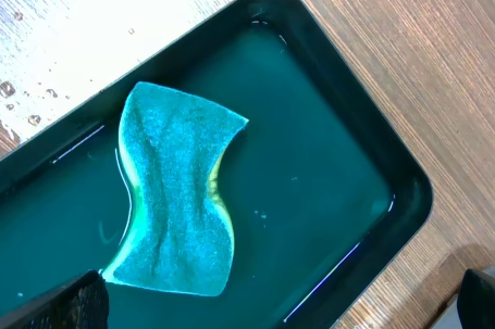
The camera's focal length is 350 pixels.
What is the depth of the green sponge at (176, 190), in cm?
19.3
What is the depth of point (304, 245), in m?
0.250
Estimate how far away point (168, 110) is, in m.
0.195
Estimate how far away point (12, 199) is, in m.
0.196
